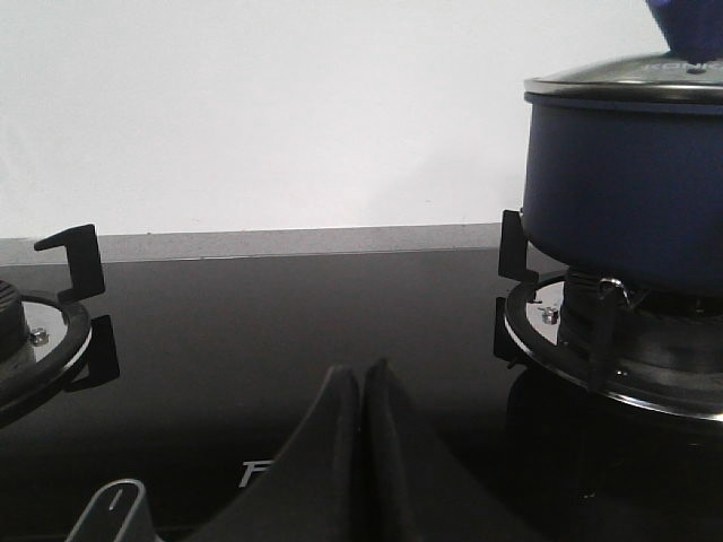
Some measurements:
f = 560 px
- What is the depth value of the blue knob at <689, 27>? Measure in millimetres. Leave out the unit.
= 271
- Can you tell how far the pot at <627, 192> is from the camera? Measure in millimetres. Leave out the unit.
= 250
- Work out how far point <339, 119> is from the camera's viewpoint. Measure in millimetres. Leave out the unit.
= 541
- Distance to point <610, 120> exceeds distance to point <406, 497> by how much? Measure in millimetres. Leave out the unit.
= 177
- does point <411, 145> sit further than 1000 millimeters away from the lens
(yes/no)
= No
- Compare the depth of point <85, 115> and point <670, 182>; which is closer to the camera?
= point <670, 182>
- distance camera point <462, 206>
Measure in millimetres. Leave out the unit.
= 579
